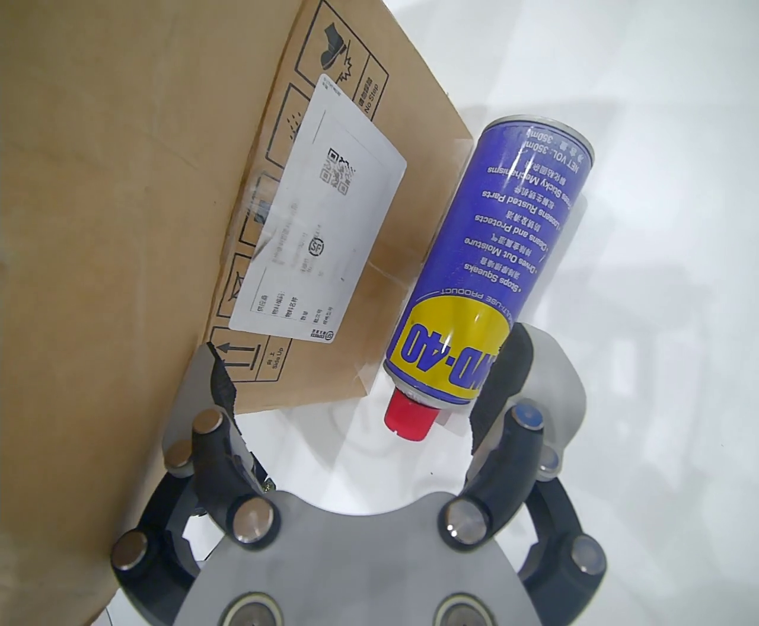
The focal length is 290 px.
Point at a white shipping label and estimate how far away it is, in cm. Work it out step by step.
Pixel: (321, 236)
Edges: (278, 336), (365, 115)
Span in the image = √((365 − 278)² + (336 − 115)²) = 238 px
Physical span ≈ 13.6 cm
Depth = focal length × physical span / span in the image = 290 × 13.6 / 238 = 16.6 cm
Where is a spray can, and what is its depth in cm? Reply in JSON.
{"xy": [487, 248], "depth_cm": 15.3}
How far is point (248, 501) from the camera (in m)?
0.06
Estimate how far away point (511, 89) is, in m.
0.22
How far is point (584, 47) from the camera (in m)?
0.18
